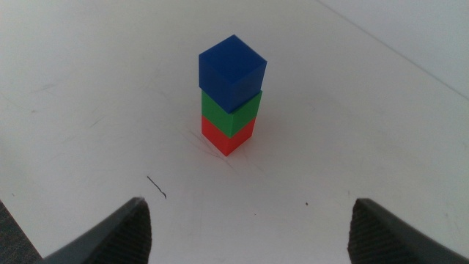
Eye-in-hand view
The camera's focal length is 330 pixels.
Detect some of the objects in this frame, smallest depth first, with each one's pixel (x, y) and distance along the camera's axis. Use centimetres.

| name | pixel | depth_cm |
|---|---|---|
| blue cube | [231, 72] | 31.9 |
| green cube | [230, 124] | 37.2 |

